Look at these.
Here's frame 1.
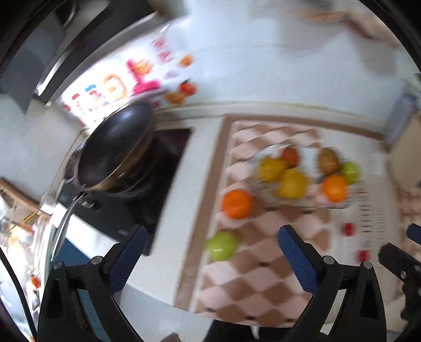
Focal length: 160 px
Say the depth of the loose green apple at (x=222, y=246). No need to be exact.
277 mm
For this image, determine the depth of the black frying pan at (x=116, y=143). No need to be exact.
468 mm
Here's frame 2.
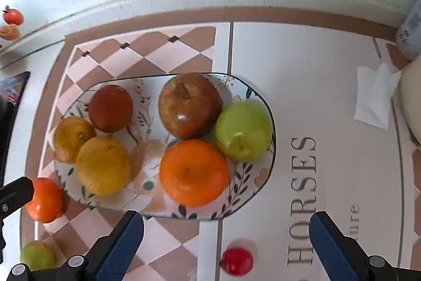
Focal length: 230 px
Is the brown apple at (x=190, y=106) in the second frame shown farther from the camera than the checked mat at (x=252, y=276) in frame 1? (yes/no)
no
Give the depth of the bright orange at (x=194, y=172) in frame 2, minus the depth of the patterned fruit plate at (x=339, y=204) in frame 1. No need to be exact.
-83 mm
